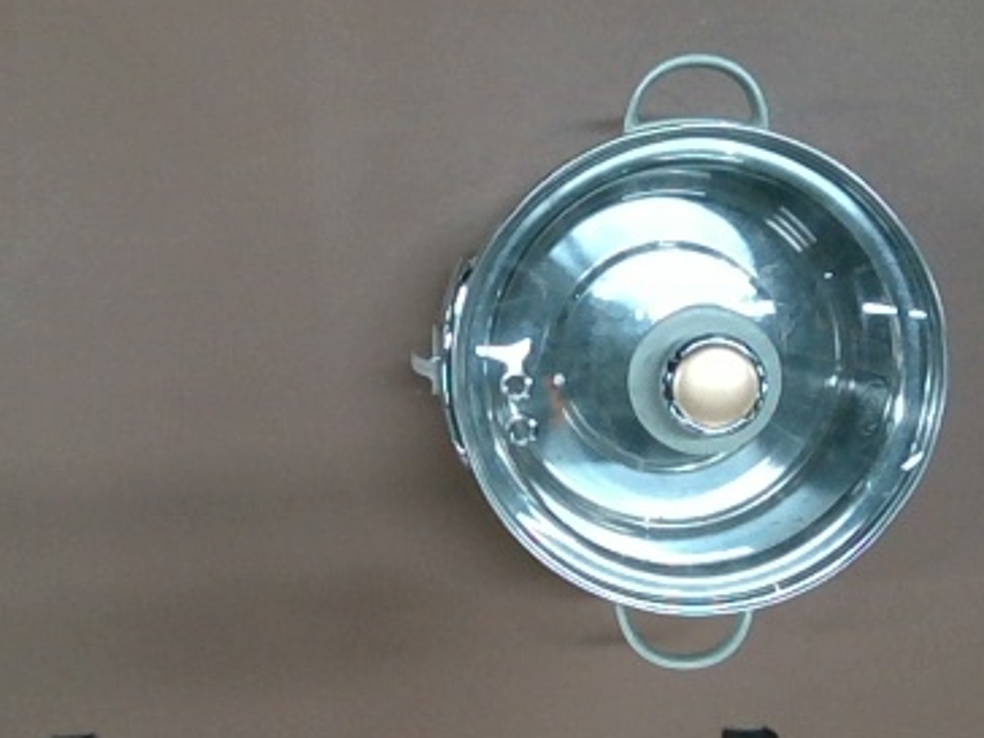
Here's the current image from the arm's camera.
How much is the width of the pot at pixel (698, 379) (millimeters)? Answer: 239 millimeters
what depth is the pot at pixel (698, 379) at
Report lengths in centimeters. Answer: 45.8 centimeters
